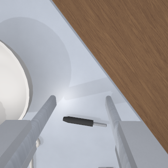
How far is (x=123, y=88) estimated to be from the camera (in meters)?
0.990

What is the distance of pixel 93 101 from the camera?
134 millimetres

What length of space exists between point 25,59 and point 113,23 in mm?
954

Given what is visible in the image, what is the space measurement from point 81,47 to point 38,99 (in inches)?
3.56

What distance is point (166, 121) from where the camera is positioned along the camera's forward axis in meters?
0.998

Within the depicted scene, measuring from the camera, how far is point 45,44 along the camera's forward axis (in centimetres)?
12.7

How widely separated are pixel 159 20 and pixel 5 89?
44.74 inches

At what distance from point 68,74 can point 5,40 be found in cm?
9.0

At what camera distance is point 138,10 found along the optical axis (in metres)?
0.831

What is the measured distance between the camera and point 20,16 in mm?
124

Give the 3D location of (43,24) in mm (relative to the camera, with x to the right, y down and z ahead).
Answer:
(-46, -69, 122)

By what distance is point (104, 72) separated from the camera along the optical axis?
0.406 feet

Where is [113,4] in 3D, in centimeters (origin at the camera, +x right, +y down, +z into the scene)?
(25.1, -67.1, 84.9)

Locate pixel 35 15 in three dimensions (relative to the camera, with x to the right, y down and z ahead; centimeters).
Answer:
(-5.6, -7.9, 12.1)

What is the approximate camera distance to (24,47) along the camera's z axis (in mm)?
132

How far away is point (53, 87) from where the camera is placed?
138 millimetres
